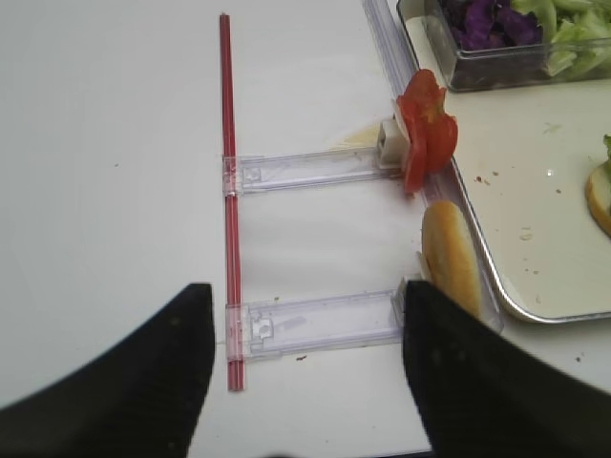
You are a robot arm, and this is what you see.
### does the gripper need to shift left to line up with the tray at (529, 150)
No.

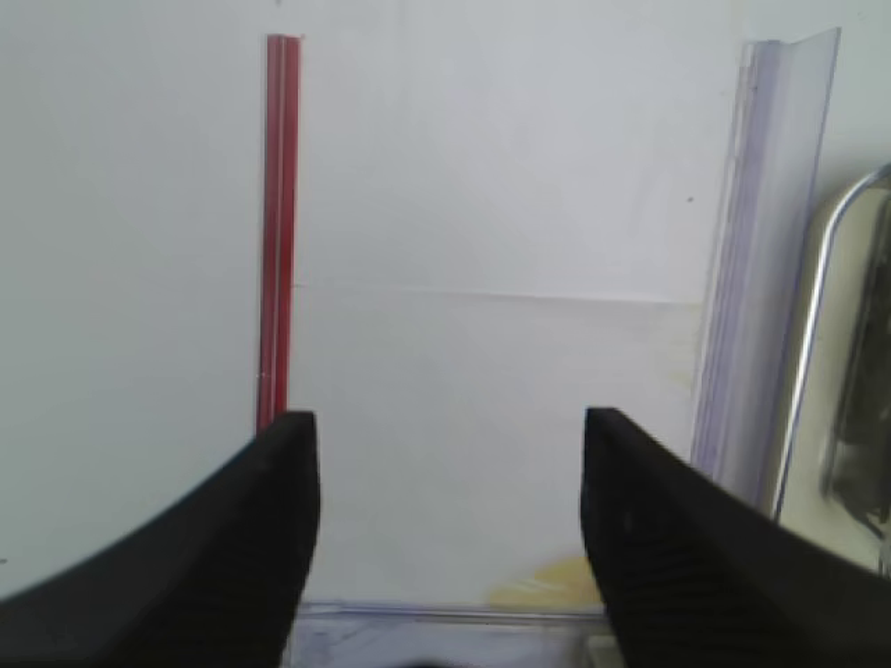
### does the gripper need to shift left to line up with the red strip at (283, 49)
Yes.

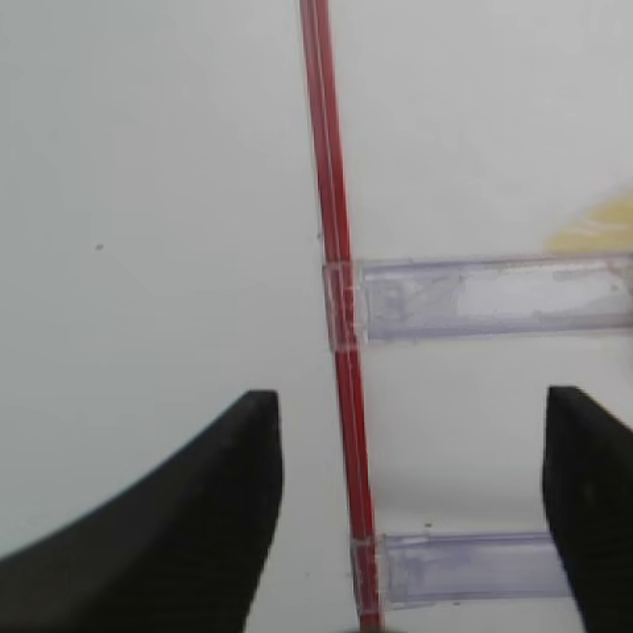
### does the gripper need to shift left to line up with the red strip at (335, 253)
Yes.

